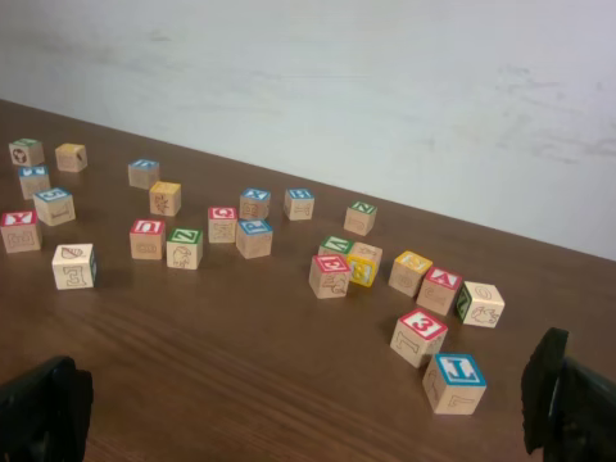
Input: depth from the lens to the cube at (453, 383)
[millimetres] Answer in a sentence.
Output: The camera sees the cube at (453, 383) at a depth of 285 millimetres.
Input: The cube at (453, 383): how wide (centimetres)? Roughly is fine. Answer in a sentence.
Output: The real-world width of the cube at (453, 383) is close to 4 centimetres.
